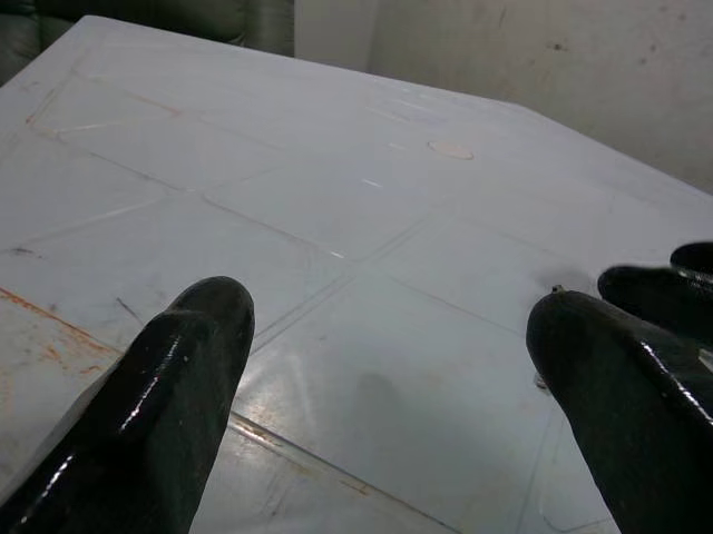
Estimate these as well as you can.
Work out which of pixel x=567, y=297 and pixel x=149, y=185 is closer to the camera. pixel x=567, y=297
Given 4.9 inches, is pixel x=468, y=280 nearer the camera than that? no
Which has the larger depth value, pixel x=123, y=181 or pixel x=222, y=134? pixel x=222, y=134
